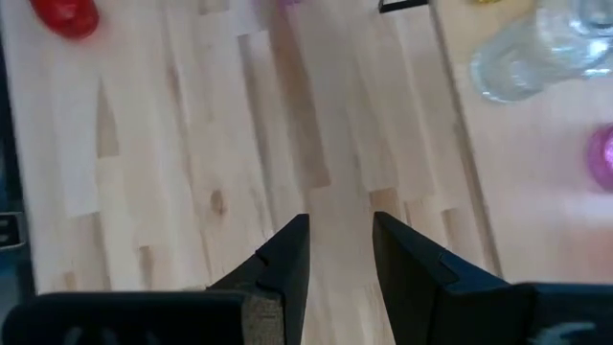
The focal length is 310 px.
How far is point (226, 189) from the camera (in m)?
0.41
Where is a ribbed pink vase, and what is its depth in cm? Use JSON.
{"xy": [599, 166], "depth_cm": 26.1}
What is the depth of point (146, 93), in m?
0.42
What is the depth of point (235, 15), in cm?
43.2
